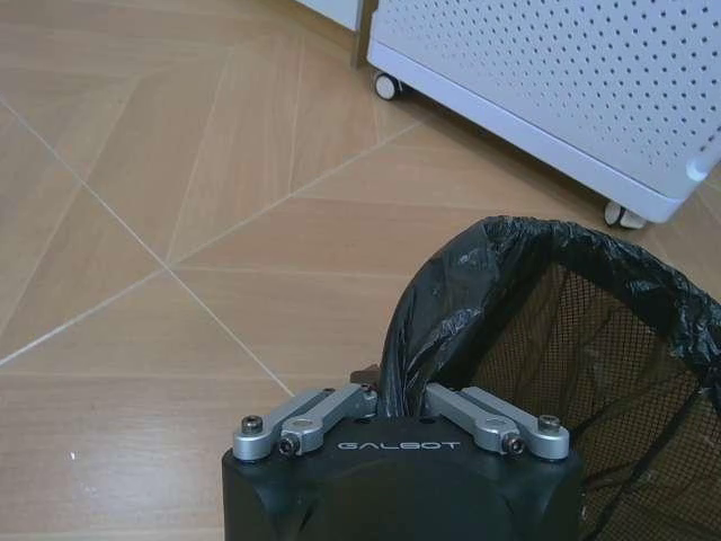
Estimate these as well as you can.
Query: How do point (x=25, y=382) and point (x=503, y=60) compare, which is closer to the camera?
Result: point (x=25, y=382)
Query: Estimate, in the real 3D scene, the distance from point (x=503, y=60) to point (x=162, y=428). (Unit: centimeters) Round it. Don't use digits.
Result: sixty-three centimetres
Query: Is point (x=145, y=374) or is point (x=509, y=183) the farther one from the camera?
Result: point (x=509, y=183)
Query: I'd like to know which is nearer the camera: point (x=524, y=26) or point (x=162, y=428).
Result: point (x=162, y=428)
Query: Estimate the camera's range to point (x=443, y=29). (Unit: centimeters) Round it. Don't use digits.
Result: sixty-six centimetres
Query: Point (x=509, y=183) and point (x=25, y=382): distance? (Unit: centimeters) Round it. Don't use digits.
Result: sixty-nine centimetres
